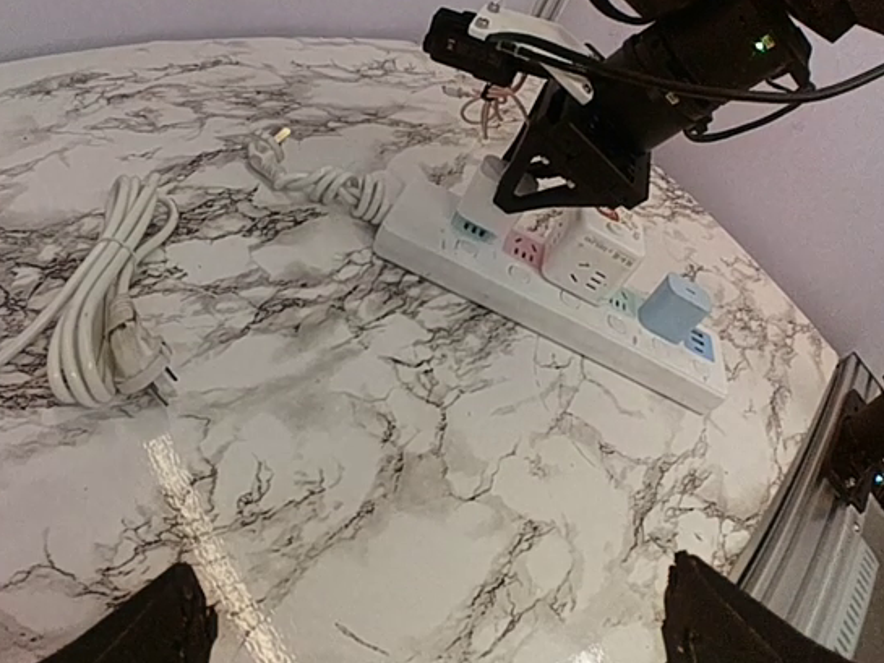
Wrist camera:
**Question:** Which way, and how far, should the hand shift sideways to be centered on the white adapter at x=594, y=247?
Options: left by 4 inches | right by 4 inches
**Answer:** right by 4 inches

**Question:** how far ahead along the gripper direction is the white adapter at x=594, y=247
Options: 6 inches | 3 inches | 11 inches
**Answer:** 11 inches

